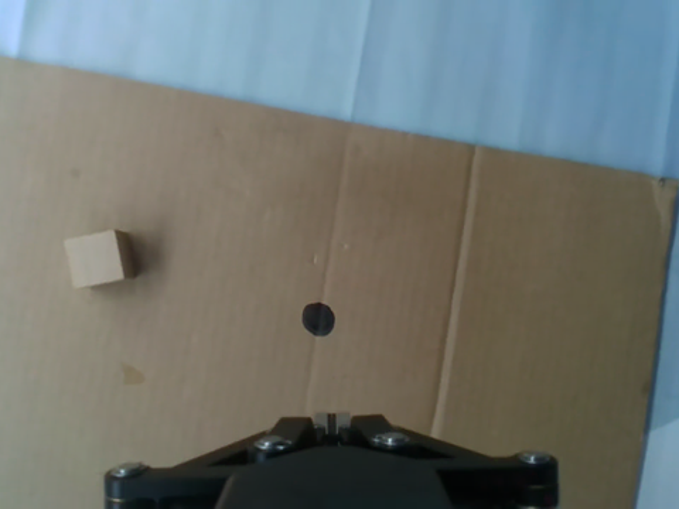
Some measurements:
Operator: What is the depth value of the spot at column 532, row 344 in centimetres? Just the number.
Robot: 43.4
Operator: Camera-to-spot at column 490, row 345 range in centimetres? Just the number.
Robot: 43.2
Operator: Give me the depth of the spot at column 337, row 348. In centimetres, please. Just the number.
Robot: 42.4
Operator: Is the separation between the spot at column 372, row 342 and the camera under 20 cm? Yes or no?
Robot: no
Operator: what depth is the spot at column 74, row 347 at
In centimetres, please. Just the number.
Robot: 40.9
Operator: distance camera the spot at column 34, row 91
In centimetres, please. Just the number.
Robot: 40.9
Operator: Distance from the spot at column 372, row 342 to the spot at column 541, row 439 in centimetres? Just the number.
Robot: 13.2
